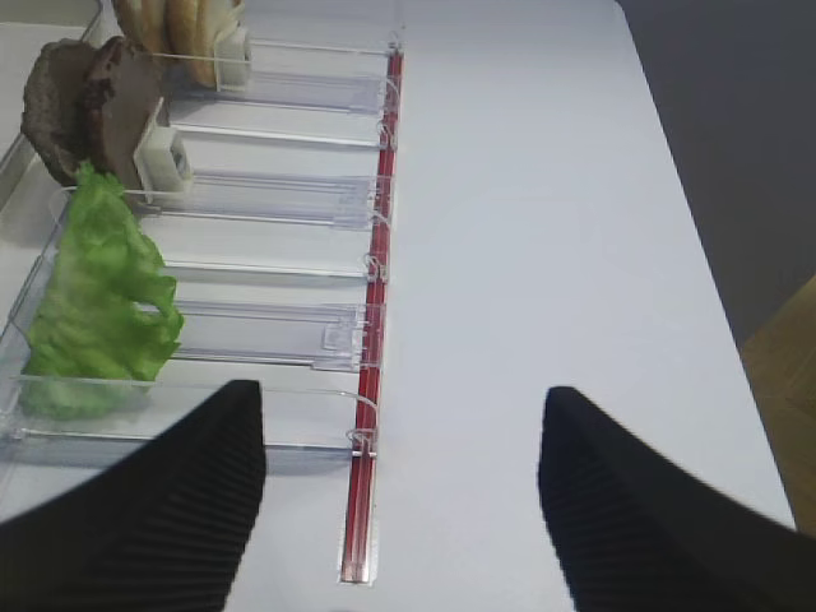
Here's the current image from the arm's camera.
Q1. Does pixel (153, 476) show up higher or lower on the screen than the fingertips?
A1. Lower

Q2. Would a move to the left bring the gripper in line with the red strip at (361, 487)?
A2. Yes

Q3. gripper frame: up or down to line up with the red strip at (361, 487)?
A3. Down

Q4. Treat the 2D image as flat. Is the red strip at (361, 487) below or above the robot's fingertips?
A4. Below

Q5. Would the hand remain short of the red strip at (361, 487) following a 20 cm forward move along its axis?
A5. No

